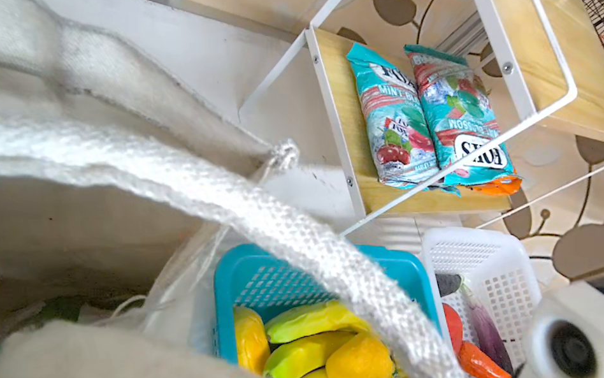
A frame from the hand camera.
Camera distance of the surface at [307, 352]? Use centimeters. Approximately 42.2 centimeters.
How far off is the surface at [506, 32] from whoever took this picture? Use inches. 11.3 inches.
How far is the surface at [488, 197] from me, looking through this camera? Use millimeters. Close to 527 millimeters.
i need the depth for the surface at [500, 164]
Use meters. Close to 0.474 meters.
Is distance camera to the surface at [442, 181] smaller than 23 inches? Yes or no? Yes.
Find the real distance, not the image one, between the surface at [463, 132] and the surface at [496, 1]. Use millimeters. That's roughly 174 millimeters.
